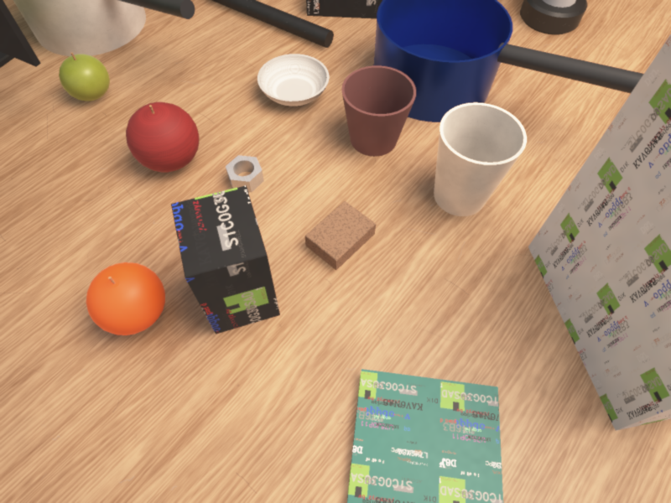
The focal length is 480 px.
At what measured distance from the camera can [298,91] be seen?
659mm

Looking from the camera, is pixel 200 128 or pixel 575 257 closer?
pixel 575 257

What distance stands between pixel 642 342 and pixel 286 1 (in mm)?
706

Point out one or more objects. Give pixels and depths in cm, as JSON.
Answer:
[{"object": "cup", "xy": [475, 142], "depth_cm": 54.1}, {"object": "pot", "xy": [465, 41], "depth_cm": 69.2}, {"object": "box", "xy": [226, 258], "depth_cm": 38.3}, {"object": "nut", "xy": [242, 167], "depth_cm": 58.0}]

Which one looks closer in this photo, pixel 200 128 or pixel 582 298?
pixel 582 298

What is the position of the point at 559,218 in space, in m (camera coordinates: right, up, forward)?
(0.219, 0.032, 0.466)

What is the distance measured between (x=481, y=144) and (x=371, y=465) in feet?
1.177

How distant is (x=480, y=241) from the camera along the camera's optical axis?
53.8 cm

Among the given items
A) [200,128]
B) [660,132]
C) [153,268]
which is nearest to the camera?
[660,132]

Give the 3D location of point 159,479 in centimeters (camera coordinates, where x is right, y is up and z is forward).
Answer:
(-15.0, -19.6, 40.7)

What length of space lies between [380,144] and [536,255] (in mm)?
221

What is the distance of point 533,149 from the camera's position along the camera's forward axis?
0.612m

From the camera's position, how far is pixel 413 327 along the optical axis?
1.583 ft

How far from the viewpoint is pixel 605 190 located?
1.296ft

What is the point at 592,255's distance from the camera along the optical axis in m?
0.424

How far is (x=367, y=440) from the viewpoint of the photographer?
414 mm

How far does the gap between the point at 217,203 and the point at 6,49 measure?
39.7 centimetres

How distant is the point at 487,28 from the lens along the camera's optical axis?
0.650 metres
